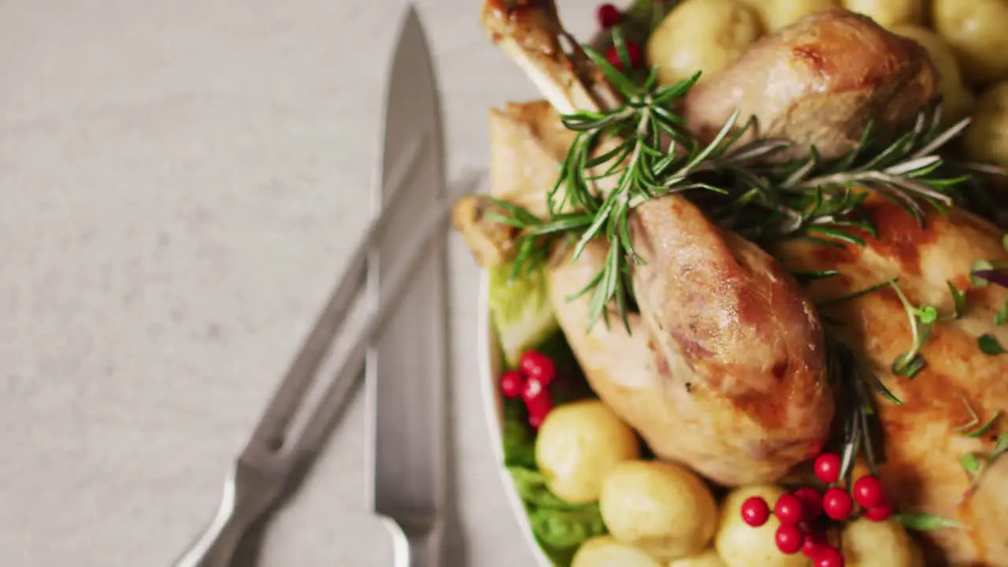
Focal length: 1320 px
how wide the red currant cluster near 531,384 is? The red currant cluster near 531,384: about 19mm.
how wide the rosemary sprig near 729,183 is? The rosemary sprig near 729,183: about 54mm.
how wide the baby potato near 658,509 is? The baby potato near 658,509: about 31mm.
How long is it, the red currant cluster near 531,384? My estimate is 29mm.
